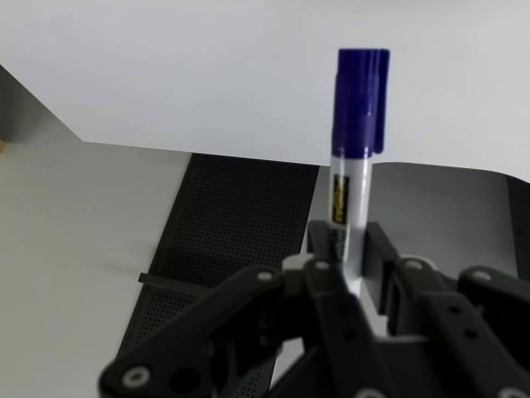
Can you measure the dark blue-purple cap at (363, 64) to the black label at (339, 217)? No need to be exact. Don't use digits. Six centimetres.
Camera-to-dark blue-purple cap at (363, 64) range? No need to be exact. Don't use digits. Fourteen centimetres.
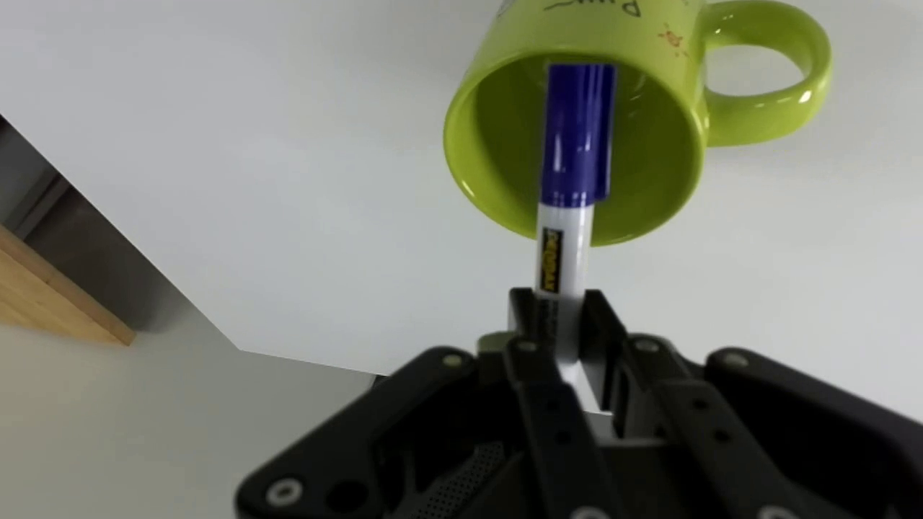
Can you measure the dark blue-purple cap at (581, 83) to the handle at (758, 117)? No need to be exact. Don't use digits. Six centimetres.
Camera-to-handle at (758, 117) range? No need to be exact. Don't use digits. Sixteen centimetres.
